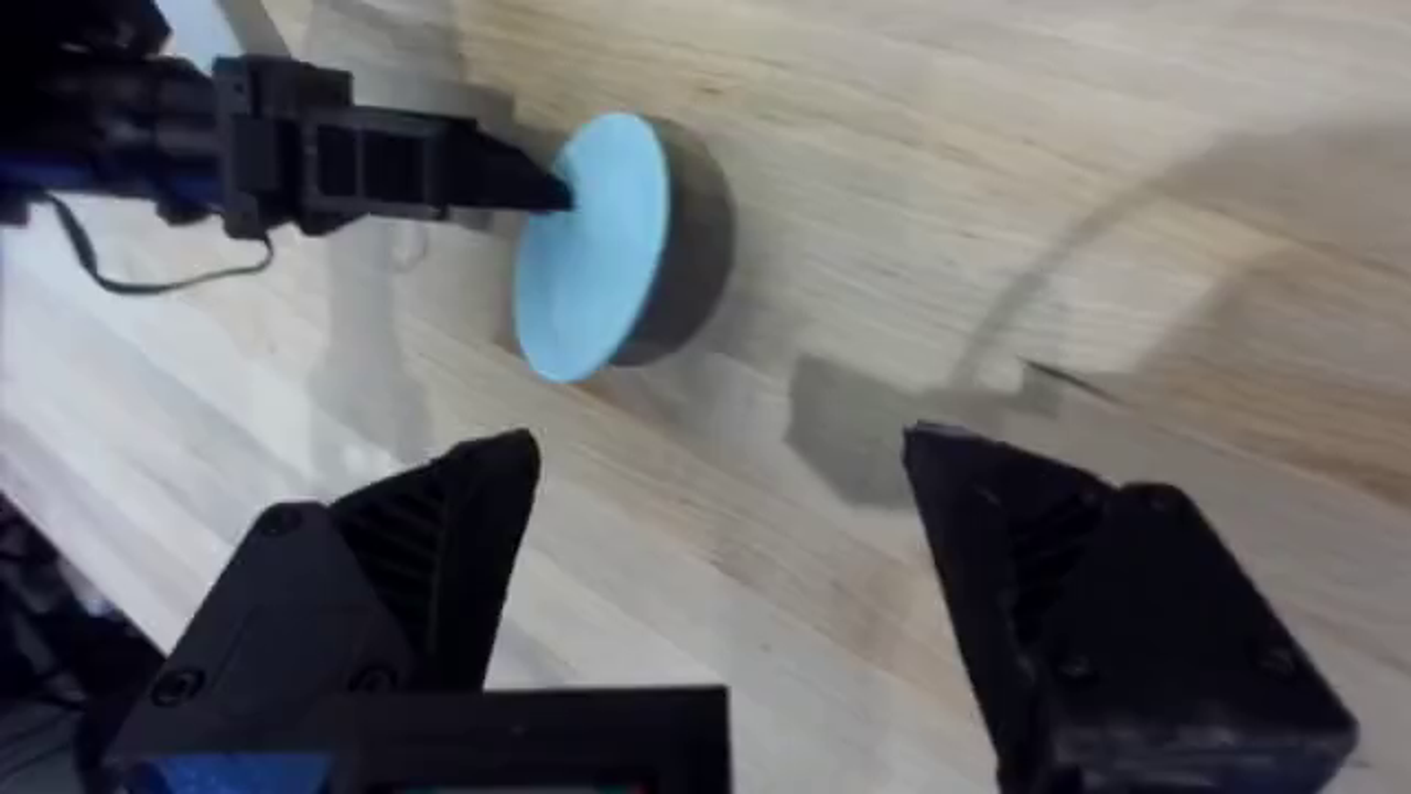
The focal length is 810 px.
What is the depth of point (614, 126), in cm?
33.7
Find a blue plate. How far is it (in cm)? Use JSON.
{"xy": [589, 245], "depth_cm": 35.0}
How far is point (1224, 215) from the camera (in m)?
0.249
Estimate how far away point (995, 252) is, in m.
0.284
